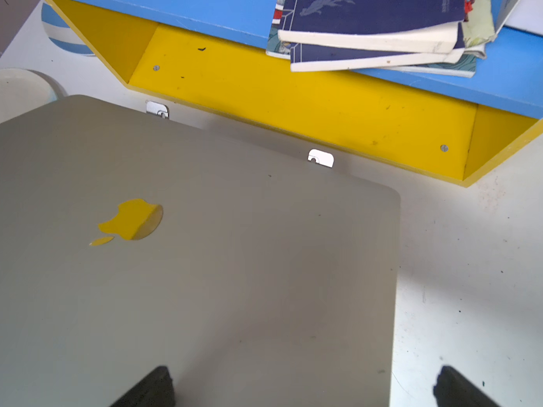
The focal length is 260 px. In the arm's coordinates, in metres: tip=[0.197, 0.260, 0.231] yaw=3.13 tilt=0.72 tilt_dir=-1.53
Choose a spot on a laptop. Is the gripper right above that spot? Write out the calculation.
Laptop: pixel (248, 294)
Going straight down, the gripper lands at: (307, 366)
Offset right in the image: about -0.030 m
Offset up in the image: about 0.029 m
Image right, in the arm's axes = (cos(yaw), sin(yaw)) = (cos(3.13), sin(3.13)) = (-1.000, 0.012)
Image up, in the arm's axes = (-sin(yaw), cos(yaw)) = (-0.012, -1.000)
Move = offset right * image right + offset up * image up = -0.030 * (-1.000, 0.012) + 0.029 * (-0.012, -1.000) = (0.030, -0.029) m
Goal = tip + move = (0.197, 0.260) + (0.030, -0.029) = (0.227, 0.231) m
Length of the move = sqrt(0.030^2 + (-0.029)^2) = 0.042 m
Lined up (within 0.02 m)? 0.042 >= 0.02, so no
